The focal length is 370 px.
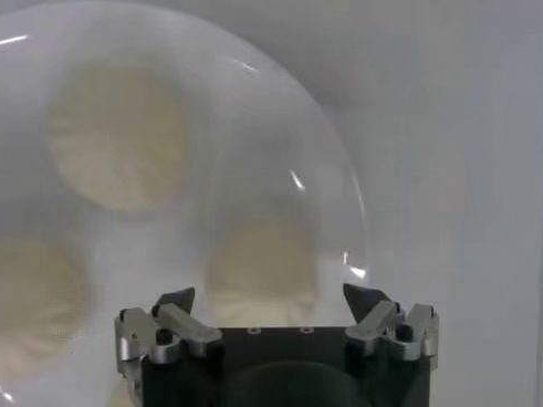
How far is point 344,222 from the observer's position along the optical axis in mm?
267

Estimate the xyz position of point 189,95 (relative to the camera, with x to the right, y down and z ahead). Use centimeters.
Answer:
(-5.2, -6.8, 23.0)

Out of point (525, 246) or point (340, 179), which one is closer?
point (340, 179)

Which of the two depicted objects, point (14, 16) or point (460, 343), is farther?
point (460, 343)

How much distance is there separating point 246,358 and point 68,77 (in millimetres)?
184

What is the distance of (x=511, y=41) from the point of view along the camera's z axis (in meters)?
0.332

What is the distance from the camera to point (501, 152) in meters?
0.332

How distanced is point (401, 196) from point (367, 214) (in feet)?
0.114

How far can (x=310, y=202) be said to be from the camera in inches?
10.26

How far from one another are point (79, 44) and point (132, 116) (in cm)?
4.8

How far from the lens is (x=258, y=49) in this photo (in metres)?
0.256

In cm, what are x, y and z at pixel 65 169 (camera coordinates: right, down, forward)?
(-12.5, -2.0, 21.5)

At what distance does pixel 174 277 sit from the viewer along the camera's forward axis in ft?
0.790

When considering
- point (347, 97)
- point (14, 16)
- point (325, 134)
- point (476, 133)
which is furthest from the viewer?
point (476, 133)

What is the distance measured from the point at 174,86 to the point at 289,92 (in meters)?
0.073

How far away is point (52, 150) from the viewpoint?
211 mm

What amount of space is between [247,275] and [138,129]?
0.397ft

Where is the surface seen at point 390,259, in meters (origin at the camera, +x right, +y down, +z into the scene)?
(0.096, 0.045, 0.299)

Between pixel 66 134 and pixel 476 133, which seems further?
pixel 476 133

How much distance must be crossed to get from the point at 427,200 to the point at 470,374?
0.171m

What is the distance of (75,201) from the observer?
0.715 feet

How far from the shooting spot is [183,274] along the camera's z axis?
0.242 m

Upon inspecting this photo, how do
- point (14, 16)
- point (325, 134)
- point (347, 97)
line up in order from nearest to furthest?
1. point (14, 16)
2. point (325, 134)
3. point (347, 97)
